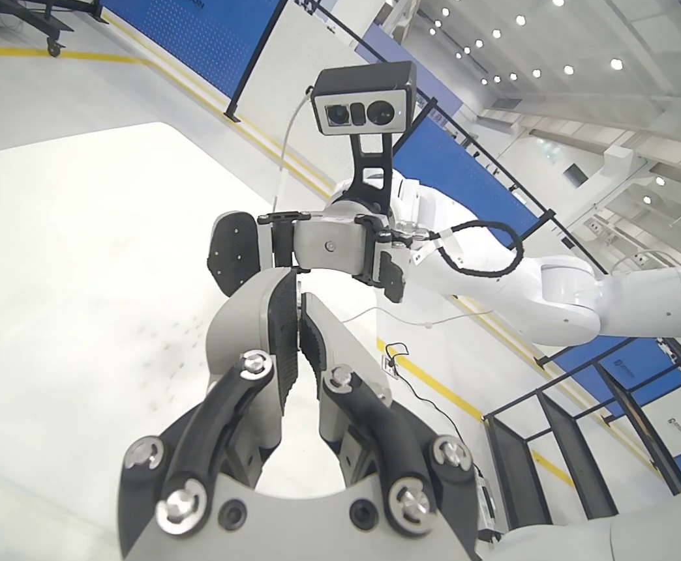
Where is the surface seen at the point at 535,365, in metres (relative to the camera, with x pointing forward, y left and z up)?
(3.900, -2.354, -1.027)

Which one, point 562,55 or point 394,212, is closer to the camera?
point 394,212

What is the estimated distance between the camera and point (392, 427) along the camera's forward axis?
3.07 inches

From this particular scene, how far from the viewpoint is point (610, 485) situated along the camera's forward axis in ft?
9.51

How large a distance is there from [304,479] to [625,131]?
258.98 inches

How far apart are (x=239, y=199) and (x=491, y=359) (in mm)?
3074

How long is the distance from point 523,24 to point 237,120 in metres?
4.97

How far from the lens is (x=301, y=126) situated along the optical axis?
2.95m

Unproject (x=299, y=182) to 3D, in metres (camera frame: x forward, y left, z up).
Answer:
(2.909, 0.383, 0.909)

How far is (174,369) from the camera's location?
0.29 metres

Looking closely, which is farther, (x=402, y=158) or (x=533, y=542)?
(x=402, y=158)

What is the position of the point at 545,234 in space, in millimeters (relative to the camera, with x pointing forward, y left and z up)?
(3288, -2036, 451)

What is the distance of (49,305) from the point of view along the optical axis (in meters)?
0.24

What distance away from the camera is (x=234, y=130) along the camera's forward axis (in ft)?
9.16

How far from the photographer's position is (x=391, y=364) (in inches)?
76.31

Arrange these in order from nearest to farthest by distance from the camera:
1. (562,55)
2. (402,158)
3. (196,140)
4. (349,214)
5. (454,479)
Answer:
(454,479) < (349,214) < (196,140) < (402,158) < (562,55)

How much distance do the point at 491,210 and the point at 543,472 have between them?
2.24 m

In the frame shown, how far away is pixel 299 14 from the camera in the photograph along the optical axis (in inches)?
98.58

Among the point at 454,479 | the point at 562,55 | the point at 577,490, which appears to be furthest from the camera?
the point at 562,55

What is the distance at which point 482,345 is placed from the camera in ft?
10.34

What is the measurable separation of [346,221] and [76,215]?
32.1 cm

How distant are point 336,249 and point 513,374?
3.54 m

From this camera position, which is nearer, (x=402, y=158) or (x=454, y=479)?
(x=454, y=479)
